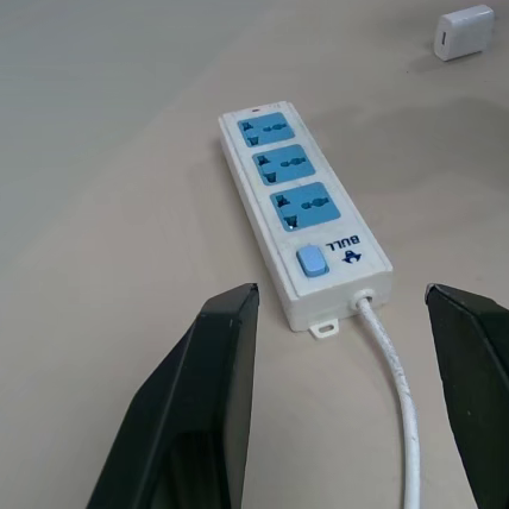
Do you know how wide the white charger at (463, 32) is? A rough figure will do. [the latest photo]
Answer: 2 in
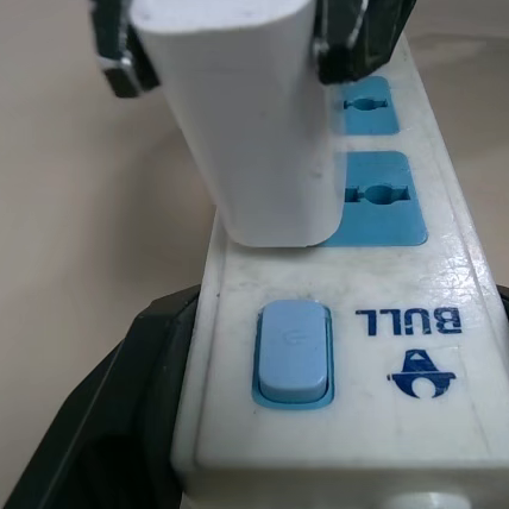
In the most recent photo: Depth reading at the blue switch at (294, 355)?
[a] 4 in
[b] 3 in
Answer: [b]
